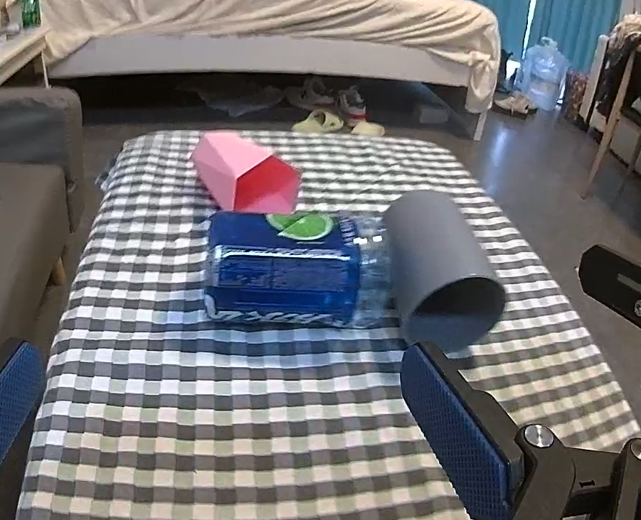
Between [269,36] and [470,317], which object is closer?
[470,317]

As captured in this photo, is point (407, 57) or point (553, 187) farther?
point (553, 187)

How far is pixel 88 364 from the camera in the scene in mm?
228

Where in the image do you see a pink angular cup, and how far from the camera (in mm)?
(247, 173), 316 mm

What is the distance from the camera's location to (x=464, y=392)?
0.307 feet

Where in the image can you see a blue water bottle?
(287,269)

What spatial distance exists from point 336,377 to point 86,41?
1.534 metres

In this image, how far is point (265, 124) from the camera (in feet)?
5.620

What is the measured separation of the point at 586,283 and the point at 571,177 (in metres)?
2.061

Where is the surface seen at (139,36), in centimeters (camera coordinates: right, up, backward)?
(-60.6, 78.7, -129.2)

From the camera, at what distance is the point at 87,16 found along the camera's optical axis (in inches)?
47.69

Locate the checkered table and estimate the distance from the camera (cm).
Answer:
[237,443], 21.6 cm

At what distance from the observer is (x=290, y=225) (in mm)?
259

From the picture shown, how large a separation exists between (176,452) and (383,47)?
1.642 meters

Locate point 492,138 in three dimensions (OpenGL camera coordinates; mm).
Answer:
(871, 561, -1984)

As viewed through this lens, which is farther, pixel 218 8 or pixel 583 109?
pixel 583 109

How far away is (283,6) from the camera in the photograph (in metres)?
1.379

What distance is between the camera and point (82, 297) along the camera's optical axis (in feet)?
0.873

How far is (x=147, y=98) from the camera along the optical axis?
69.98 inches

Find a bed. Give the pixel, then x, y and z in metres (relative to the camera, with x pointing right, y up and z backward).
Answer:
[237,17], at (-0.264, 0.863, -1.367)

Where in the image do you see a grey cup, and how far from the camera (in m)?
(443, 276), 0.249 m

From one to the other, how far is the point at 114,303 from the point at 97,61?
1.429m
